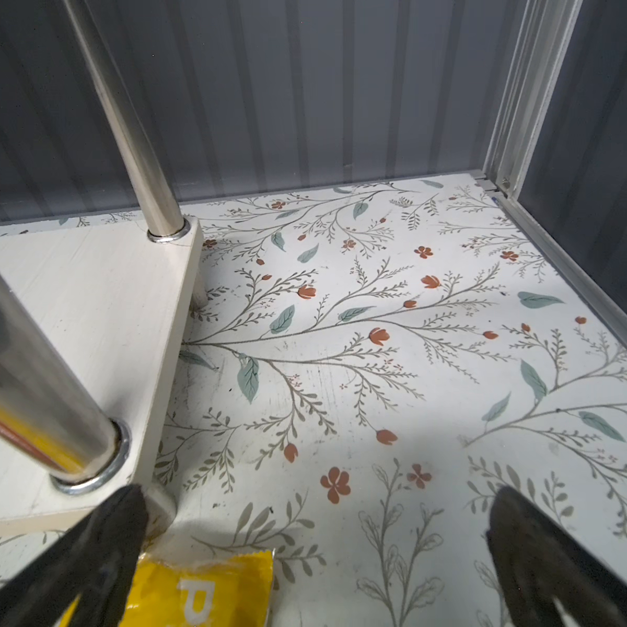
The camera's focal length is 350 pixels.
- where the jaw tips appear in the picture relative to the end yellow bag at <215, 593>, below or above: above
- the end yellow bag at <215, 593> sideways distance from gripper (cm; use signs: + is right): -4.4
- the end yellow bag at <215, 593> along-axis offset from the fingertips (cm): 1.9
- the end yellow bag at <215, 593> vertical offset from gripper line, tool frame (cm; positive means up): -7.7
